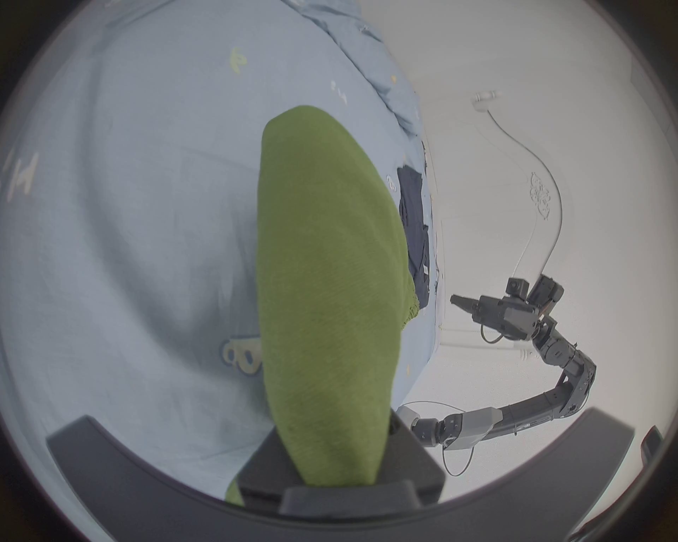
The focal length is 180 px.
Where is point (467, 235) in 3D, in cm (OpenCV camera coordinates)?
(60.0, -16.7, 73.5)

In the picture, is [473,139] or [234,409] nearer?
[234,409]

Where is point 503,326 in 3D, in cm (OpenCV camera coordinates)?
(24.8, 8.4, 21.0)

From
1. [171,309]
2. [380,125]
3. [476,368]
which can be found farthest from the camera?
[476,368]

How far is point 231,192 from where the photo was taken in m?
0.124

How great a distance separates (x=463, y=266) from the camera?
2.437 feet

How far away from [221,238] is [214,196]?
32 millimetres

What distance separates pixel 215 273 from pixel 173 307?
3.7 cm

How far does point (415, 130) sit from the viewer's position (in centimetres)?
57.4

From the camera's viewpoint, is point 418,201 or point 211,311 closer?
point 211,311

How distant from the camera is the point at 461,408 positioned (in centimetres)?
66.0

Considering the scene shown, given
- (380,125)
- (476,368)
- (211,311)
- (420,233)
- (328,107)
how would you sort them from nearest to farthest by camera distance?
(211,311) → (328,107) → (380,125) → (420,233) → (476,368)

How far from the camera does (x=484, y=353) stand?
64.4 cm

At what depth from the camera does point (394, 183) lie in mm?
418

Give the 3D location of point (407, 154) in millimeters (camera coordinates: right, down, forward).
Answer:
(240, -405, 548)

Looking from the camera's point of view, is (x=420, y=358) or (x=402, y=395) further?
(x=420, y=358)

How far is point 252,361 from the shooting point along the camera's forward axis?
0.134 meters

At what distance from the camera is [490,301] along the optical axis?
24.8 cm

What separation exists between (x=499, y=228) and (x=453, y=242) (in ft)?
0.741

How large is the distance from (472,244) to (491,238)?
0.298 ft

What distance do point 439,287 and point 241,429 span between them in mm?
885

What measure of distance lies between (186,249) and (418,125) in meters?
0.851

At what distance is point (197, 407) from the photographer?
0.092 metres
